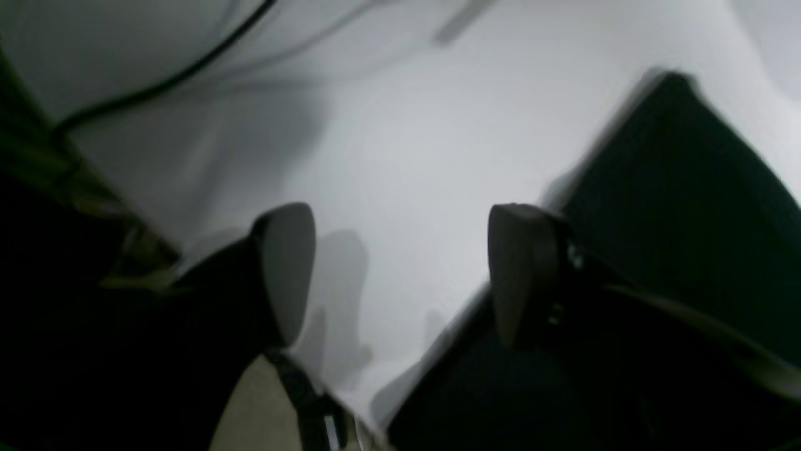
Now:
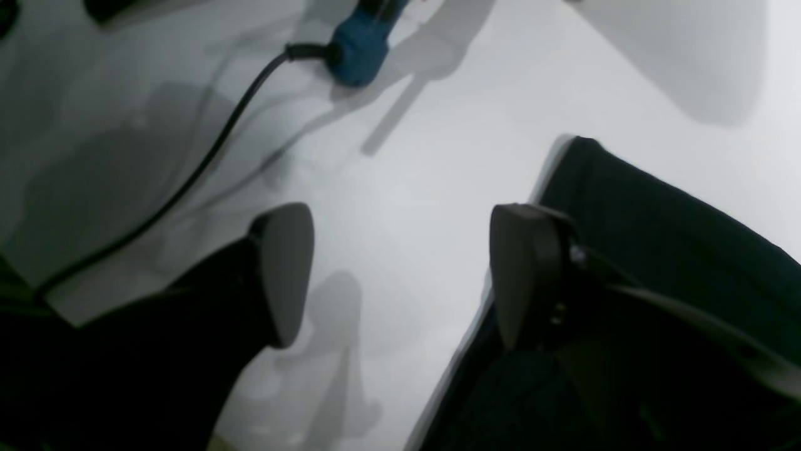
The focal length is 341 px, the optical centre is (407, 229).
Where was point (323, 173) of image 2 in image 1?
[382, 59]
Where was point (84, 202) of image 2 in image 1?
[105, 40]
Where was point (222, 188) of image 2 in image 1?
[266, 54]
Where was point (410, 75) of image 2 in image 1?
out of view
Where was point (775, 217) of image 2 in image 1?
out of view
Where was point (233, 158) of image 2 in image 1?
[282, 21]
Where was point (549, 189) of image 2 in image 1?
[626, 126]
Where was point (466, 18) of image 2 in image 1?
out of view
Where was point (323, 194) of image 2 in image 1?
[380, 83]
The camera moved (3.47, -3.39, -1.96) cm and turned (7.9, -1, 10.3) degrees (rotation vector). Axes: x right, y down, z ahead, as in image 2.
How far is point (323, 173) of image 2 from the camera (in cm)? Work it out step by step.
Same point in image 1: (382, 59)
Lens distortion: small
Corrected for the turn = (382, 59) rotated by (-7.9, 1, -10.3) degrees = (365, 120)
Shift in y = 120 - 173 = -53 px
Pixels from centre = 120 - 229 = -109 px
Depth = (focal length * move down - pixels from centre * move ahead) / shift = (341 * (-3.39) - (-109) * (-1.96)) / (-53) = (-1155.99 - 213.64) / (-53) = -1369.63 / (-53) = 25.8 cm
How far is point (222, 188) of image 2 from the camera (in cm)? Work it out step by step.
Same point in image 1: (266, 54)
Lens distortion: small
Corrected for the turn = (266, 54) rotated by (-7.9, 1, -10.3) degrees = (257, 136)
Shift in y = 136 - 188 = -52 px
Pixels from centre = 136 - 229 = -93 px
Depth = (focal length * move down - pixels from centre * move ahead) / shift = (341 * (-3.39) - (-93) * (-1.96)) / (-52) = (-1155.99 - 182.28) / (-52) = -1338.27 / (-52) = 25.7 cm
